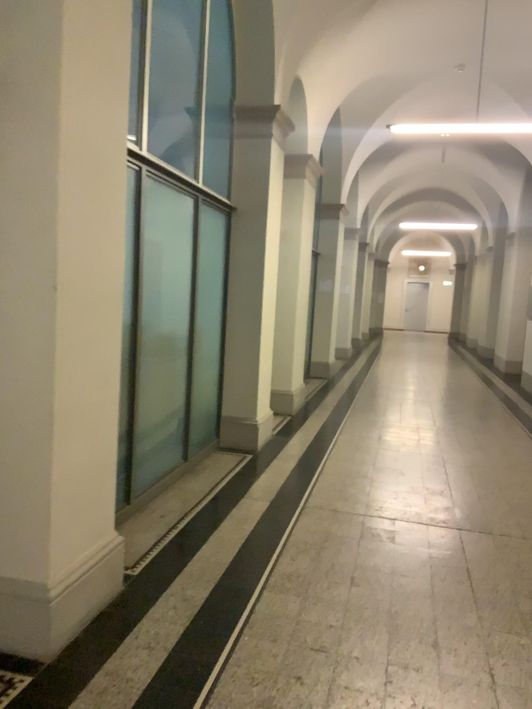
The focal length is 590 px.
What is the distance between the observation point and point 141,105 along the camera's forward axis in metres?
3.42

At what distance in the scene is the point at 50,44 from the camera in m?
2.13

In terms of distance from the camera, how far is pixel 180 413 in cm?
449

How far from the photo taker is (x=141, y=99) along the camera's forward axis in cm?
341

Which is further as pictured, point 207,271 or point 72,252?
point 207,271

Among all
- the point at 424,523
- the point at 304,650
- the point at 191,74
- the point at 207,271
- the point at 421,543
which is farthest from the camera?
the point at 207,271

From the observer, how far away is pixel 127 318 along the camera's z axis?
341cm

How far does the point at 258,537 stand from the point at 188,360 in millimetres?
1594

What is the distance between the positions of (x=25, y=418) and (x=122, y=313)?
1.16 m

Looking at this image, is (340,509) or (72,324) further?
(340,509)

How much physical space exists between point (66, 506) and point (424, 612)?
1.68 meters

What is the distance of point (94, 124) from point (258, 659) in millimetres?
2198

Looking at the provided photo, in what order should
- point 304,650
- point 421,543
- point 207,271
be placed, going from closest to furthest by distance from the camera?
point 304,650 → point 421,543 → point 207,271

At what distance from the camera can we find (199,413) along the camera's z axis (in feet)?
16.2

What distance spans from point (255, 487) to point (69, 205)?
8.87ft

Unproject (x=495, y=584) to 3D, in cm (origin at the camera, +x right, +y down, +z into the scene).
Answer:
(119, 123, 306)

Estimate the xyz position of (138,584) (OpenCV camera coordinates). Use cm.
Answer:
(-61, 114, 286)

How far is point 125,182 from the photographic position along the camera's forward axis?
3.26 meters

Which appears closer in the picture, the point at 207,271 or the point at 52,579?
the point at 52,579

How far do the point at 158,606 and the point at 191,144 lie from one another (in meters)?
3.11

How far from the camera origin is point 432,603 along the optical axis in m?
2.83

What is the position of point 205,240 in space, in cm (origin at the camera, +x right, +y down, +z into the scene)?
(-46, -81, 456)

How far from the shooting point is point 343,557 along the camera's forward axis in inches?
129
